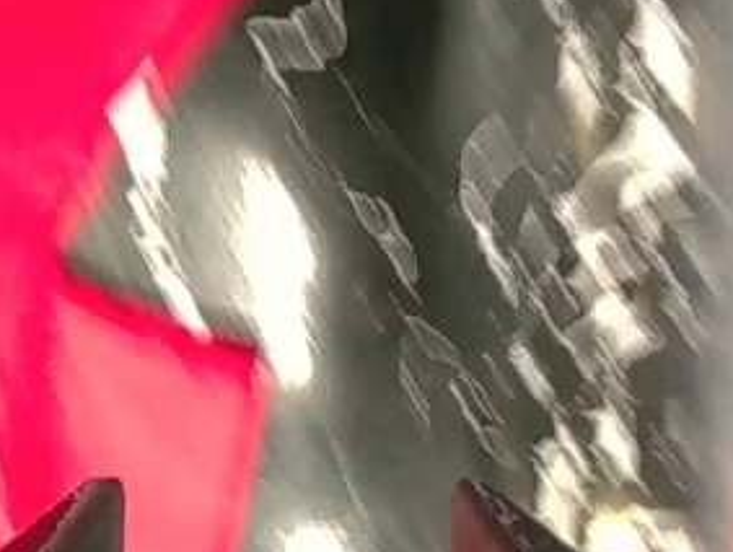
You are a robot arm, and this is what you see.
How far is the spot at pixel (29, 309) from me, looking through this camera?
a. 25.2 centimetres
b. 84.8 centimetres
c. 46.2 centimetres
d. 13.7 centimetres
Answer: a. 25.2 centimetres
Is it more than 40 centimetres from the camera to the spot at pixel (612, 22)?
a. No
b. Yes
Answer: a. No
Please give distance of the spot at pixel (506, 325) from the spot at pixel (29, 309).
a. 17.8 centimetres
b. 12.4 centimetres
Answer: b. 12.4 centimetres
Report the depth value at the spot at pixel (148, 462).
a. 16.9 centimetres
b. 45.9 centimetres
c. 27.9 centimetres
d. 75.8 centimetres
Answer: c. 27.9 centimetres
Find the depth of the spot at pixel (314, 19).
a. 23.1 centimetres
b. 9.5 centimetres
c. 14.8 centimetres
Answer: a. 23.1 centimetres
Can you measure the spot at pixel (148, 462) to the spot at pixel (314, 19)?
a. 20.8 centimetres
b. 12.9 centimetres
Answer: b. 12.9 centimetres
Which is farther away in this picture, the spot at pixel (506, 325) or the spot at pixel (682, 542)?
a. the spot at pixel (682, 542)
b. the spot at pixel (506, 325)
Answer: a. the spot at pixel (682, 542)
